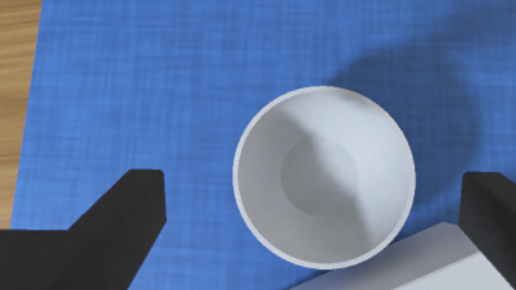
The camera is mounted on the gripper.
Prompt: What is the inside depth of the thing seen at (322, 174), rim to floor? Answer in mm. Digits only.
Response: 43

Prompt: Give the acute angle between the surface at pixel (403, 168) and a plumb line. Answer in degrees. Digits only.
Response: 9

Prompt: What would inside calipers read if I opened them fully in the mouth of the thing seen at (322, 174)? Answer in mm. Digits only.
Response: 82

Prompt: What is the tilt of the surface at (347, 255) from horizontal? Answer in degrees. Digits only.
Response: 80

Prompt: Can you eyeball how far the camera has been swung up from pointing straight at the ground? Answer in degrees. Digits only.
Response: 8

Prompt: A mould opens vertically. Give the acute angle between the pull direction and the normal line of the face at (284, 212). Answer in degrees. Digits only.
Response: 53

